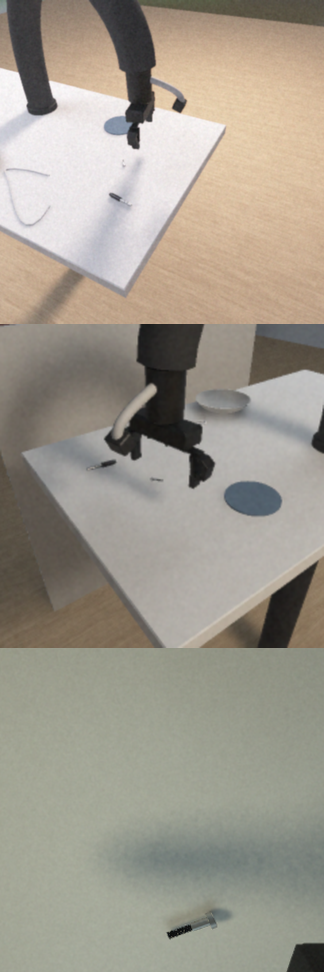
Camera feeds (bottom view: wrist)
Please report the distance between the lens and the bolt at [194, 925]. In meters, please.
About 0.173 meters from the camera.
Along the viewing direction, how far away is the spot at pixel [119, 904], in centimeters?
16.7 centimeters from the camera.
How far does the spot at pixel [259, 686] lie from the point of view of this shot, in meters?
I'd estimate 0.140 meters.
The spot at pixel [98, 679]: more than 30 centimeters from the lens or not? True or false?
False.
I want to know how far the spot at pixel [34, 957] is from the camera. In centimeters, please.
Estimated at 17.0 centimeters.
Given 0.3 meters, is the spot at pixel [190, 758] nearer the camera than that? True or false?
True.
